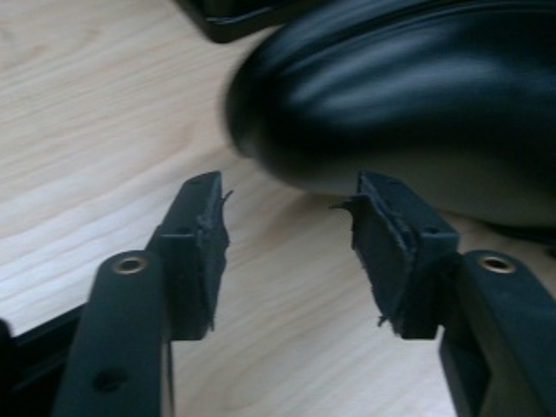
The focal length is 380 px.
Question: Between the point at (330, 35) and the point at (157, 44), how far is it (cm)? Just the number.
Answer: 19.2

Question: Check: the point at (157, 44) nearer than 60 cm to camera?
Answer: Yes.

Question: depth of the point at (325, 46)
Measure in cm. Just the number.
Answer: 10.3

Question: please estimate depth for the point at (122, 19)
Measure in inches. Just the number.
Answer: 10.3

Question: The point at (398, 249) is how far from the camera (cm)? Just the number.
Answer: 8.2

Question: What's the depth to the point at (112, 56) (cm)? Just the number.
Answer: 24.3

